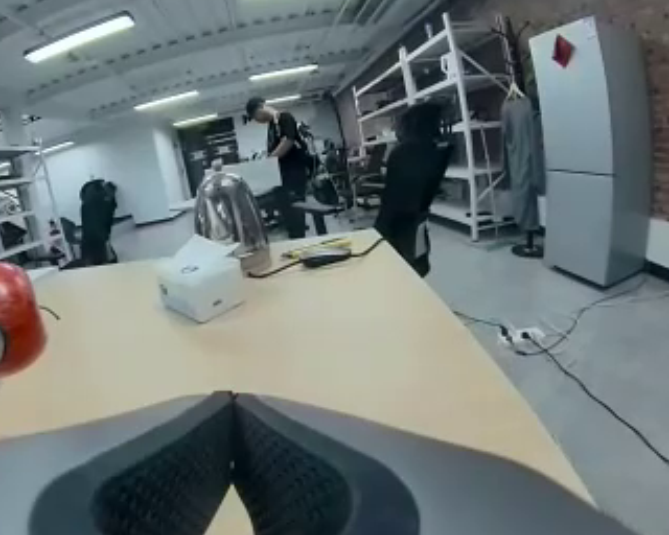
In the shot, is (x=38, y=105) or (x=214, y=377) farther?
(x=38, y=105)

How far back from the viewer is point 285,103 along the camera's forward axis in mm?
4616

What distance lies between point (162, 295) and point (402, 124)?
3.422ft

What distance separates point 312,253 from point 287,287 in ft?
0.39

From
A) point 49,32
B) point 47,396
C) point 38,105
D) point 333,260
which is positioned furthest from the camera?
point 38,105

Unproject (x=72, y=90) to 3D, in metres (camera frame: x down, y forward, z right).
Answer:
(-2.446, 2.915, -3.458)

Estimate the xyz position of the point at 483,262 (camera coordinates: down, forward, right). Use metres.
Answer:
(-0.027, 2.449, 1.143)

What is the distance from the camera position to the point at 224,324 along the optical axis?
1.396 ft

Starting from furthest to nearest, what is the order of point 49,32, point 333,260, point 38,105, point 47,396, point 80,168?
point 80,168 > point 38,105 > point 49,32 > point 333,260 > point 47,396

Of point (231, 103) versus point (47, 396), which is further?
point (231, 103)

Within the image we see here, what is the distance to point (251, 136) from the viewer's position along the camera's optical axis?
14.892ft

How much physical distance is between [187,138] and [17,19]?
308.6cm

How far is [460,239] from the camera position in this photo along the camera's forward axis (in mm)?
2986

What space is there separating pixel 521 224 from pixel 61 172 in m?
5.96

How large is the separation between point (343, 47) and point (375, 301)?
5.35 m

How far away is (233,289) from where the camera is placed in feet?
1.53

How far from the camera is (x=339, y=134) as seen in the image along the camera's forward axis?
4967mm

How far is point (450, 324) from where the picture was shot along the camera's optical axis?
383 mm

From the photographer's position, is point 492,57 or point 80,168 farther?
point 80,168

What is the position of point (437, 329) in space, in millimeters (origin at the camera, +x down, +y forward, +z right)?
(72, 380, 122)

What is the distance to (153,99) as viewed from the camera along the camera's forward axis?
3.81 m

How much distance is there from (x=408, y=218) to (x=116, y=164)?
4.63m

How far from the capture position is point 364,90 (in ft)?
13.47
